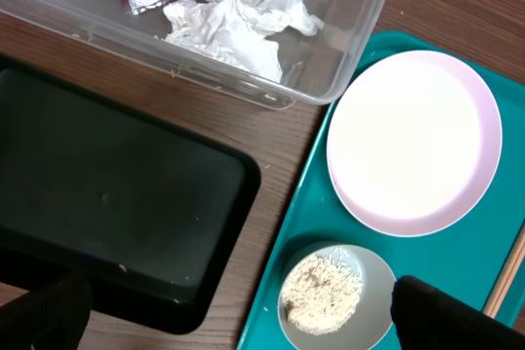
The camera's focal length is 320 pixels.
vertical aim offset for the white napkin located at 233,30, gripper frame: Up 65 millimeters
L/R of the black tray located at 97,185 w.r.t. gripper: Left
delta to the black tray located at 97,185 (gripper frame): Left 143 millimeters / down 72 millimeters / forward 203 millimeters
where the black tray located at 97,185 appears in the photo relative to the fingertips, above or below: Above
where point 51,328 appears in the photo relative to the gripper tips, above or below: Below
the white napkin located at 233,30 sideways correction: Left 8 millimeters
